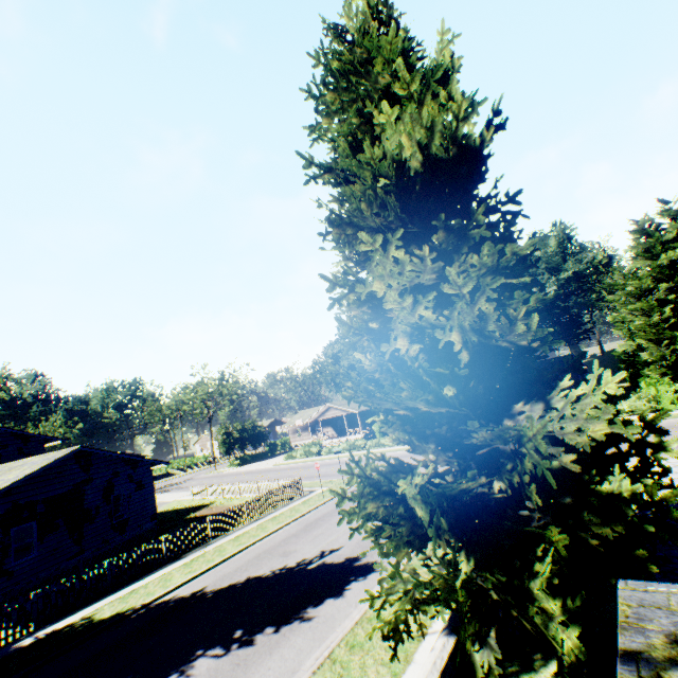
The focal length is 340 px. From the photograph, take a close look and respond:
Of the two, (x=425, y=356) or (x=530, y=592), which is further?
(x=425, y=356)

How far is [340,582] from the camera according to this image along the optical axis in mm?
11312

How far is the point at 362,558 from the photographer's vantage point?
1263 cm

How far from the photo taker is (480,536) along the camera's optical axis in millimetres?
6199

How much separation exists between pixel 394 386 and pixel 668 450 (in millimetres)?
5011

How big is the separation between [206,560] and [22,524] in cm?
899

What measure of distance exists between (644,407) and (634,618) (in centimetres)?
3219

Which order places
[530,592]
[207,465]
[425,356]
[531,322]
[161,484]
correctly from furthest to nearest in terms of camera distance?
1. [207,465]
2. [161,484]
3. [425,356]
4. [531,322]
5. [530,592]

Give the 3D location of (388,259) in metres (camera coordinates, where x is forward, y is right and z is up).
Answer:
(7.03, 1.02, 1.66)

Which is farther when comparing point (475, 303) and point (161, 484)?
point (161, 484)

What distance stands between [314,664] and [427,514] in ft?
18.7

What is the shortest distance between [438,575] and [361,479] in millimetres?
2085

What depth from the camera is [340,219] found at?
26.3ft

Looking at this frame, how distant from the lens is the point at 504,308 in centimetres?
681

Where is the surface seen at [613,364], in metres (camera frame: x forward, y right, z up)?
(67.44, 54.69, -5.16)

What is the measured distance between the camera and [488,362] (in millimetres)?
7727

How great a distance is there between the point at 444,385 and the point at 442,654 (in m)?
4.92

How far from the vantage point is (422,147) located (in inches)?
284

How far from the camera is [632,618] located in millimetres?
2455

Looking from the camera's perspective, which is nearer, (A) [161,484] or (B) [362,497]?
(B) [362,497]

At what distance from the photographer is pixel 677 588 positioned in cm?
285

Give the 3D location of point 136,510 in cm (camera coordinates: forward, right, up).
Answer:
(2169, -1298, -1095)

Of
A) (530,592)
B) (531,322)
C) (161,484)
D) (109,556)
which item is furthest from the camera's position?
(161,484)
